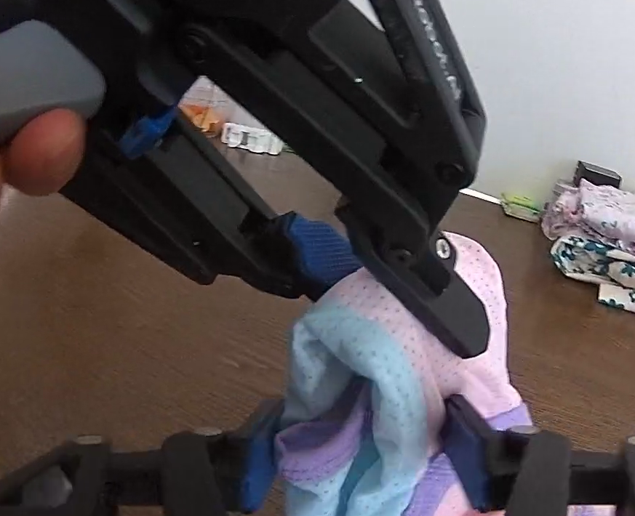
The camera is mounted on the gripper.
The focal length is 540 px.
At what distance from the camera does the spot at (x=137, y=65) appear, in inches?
3.5in.
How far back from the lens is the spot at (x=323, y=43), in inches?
3.4in.
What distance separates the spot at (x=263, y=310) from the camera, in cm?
34.6cm.
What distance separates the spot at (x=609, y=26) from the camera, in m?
0.612m.
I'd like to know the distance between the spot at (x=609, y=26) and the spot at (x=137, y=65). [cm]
72.8cm.
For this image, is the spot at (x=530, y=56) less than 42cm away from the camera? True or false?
False.
